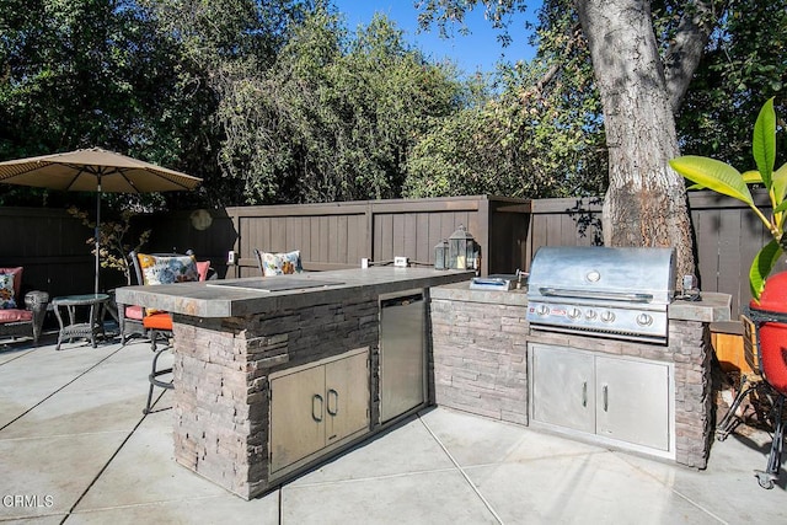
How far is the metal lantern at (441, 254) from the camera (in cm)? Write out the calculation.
Opposite edges: (441, 240), (441, 269)
Physical size ≈ 26.5 cm
Apparent size = 269 − 240 = 29 px
Focal length ≈ 500 px
Distance from the camera = focal length × physical size / apparent size = 500 × 26.5 / 29 = 456.9 cm
